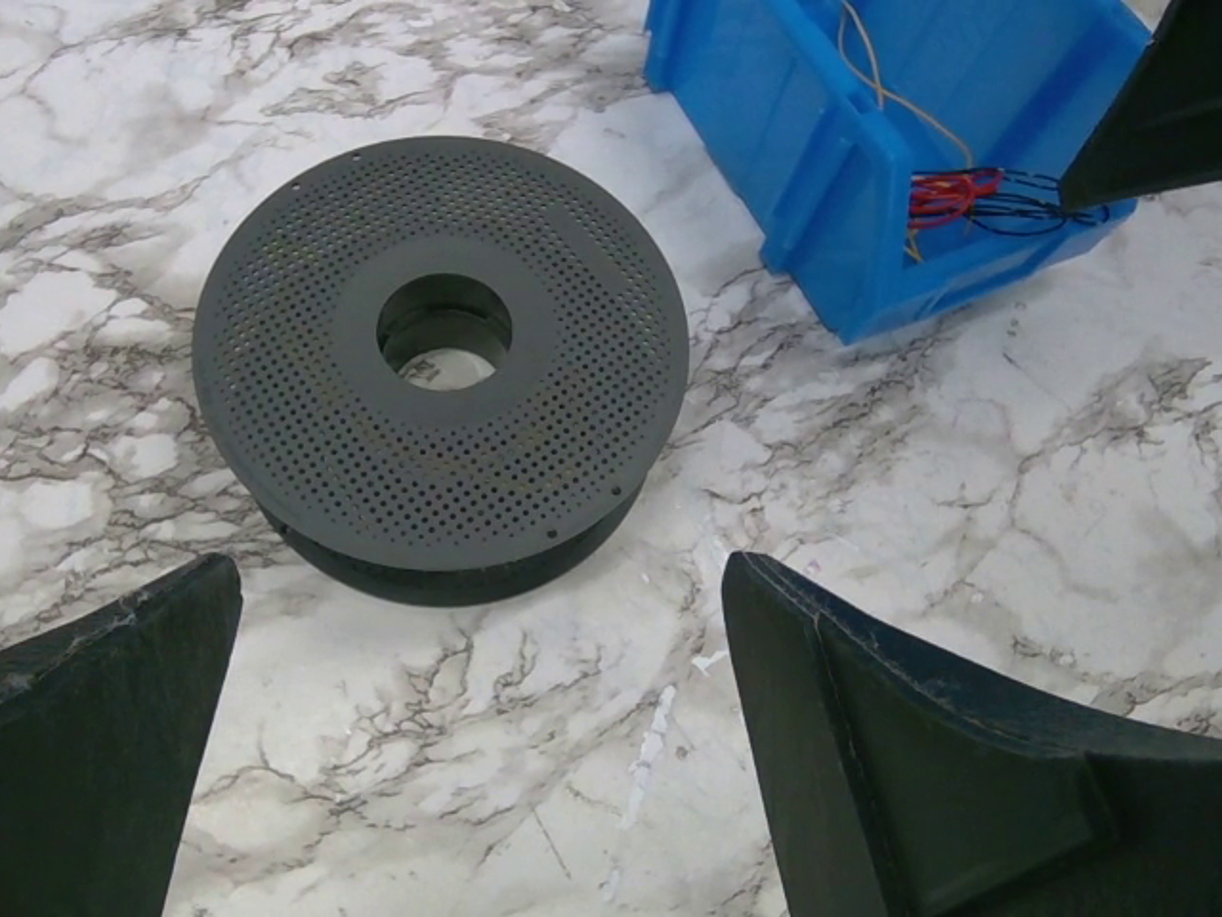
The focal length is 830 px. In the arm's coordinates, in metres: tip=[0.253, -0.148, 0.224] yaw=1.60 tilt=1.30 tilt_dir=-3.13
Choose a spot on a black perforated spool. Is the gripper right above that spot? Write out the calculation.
Black perforated spool: at (442, 243)
Going straight down, the gripper lands at: (477, 726)
Offset right in the image ≈ -0.019 m
Offset up in the image ≈ 0.187 m
Image right, in the arm's axes = (cos(yaw), sin(yaw)) = (cos(1.60), sin(1.60)) = (-0.029, 1.000)
Image up, in the arm's axes = (-sin(yaw), cos(yaw)) = (-1.000, -0.029)
Move = offset right * image right + offset up * image up = -0.019 * (-0.029, 1.000) + 0.187 * (-1.000, -0.029) = (-0.186, -0.024) m
New position = tip + move = (0.253, -0.148) + (-0.186, -0.024) = (0.067, -0.172) m
Length of the move = sqrt((-0.186)^2 + (-0.024)^2) = 0.188 m
Lined up (within 0.02 m)? 0.188 >= 0.02, so no
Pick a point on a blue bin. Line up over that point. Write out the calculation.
Blue bin: at (1014, 67)
Going straight down, the gripper lands at: (477, 726)
Offset right in the image ≈ 0.263 m
Offset up in the image ≈ 0.304 m
Image right, in the arm's axes = (cos(yaw), sin(yaw)) = (cos(1.60), sin(1.60)) = (-0.029, 1.000)
Image up, in the arm's axes = (-sin(yaw), cos(yaw)) = (-1.000, -0.029)
Move = offset right * image right + offset up * image up = 0.263 * (-0.029, 1.000) + 0.304 * (-1.000, -0.029) = (-0.312, 0.254) m
New position = tip + move = (0.253, -0.148) + (-0.312, 0.254) = (-0.059, 0.106) m
Length of the move = sqrt((-0.312)^2 + 0.254^2) = 0.402 m
Already lined up (within 0.02 m)? 0.402 >= 0.02, so no
